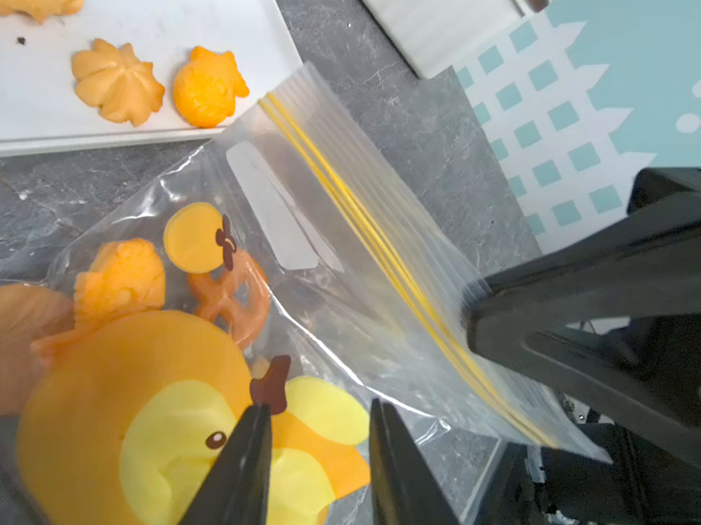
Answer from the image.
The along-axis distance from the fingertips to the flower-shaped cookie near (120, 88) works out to 13 cm.
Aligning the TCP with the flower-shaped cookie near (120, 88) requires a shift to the left.
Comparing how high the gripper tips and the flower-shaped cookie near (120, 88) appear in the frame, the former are lower.
